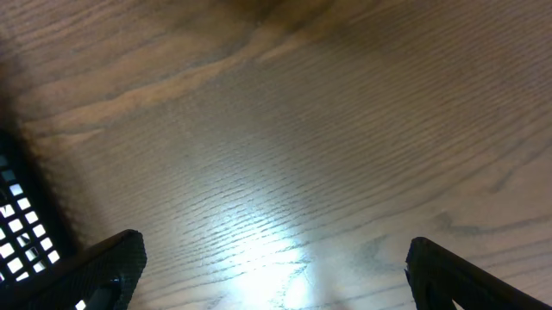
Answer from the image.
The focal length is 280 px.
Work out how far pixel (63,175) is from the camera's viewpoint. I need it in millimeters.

Its depth is about 240mm.

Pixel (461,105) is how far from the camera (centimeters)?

About 22.8cm from the camera.

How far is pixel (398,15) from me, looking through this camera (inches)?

8.5in.

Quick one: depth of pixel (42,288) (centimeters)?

Looks like 6.1cm.

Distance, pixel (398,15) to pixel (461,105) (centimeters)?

I get 9.0cm.

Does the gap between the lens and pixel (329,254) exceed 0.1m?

Yes.

